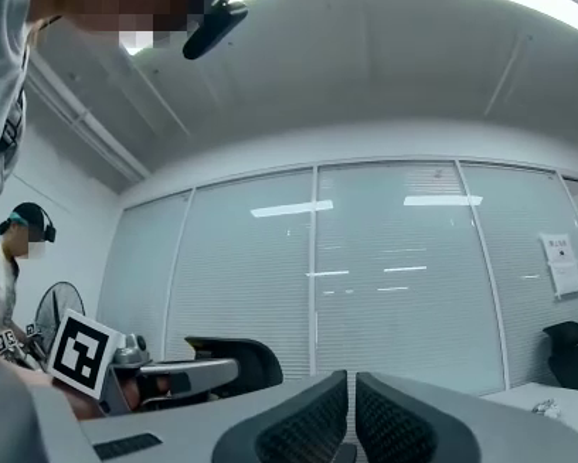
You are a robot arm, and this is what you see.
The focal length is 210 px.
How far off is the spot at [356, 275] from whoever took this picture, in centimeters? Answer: It's about 127cm away.
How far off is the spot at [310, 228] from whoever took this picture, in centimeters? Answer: It's about 152cm away.
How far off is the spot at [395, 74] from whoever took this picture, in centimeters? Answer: It's about 204cm away.
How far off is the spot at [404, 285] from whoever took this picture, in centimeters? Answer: It's about 113cm away.
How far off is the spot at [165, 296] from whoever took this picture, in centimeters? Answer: It's about 171cm away.
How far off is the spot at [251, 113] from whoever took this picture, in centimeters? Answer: It's about 251cm away.
